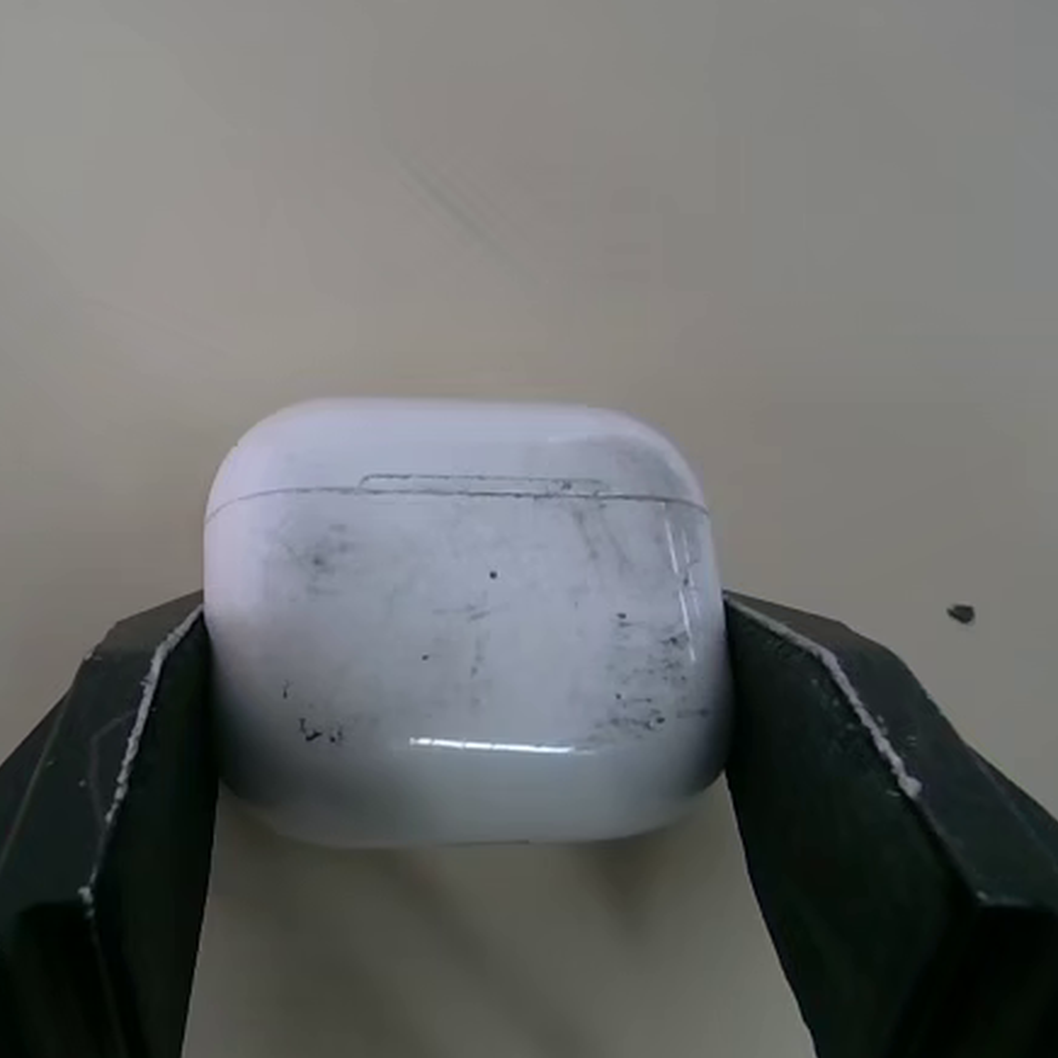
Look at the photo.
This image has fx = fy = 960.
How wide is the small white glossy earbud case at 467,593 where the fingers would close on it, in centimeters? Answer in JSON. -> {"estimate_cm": 4.7}
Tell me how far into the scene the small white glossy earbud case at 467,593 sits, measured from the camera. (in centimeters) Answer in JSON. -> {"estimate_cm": 8.5}
